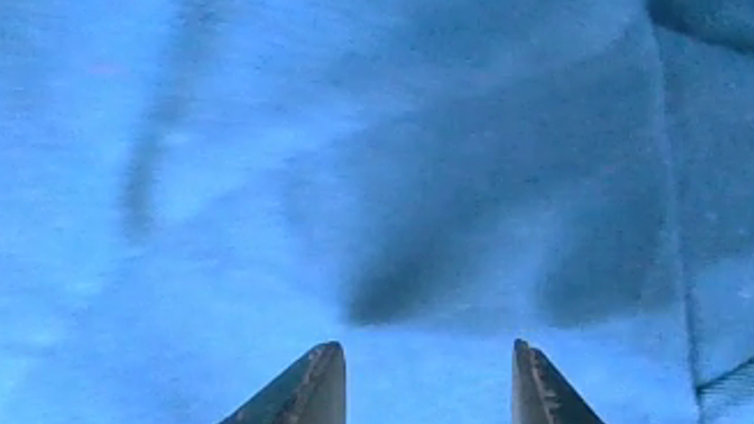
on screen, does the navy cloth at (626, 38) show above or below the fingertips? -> above
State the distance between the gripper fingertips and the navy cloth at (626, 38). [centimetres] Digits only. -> 6.1
